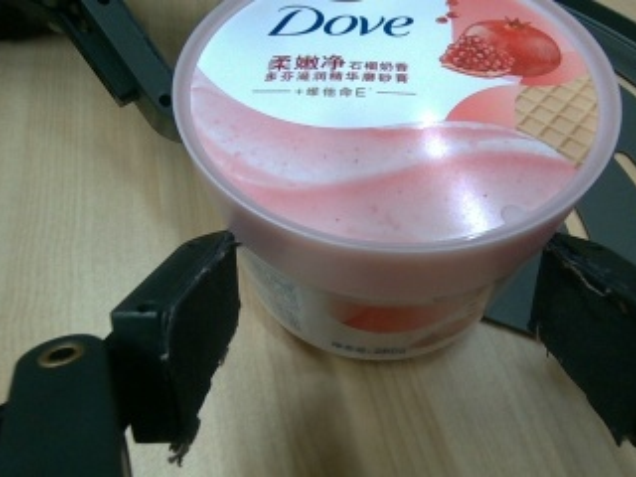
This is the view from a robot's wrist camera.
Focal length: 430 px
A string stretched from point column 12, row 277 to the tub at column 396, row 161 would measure 0.150m.
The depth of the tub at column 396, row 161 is 0.072m.
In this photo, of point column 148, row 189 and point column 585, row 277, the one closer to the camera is point column 585, row 277.
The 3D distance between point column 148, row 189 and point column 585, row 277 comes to 0.157m.
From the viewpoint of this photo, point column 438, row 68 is 0.080m away.
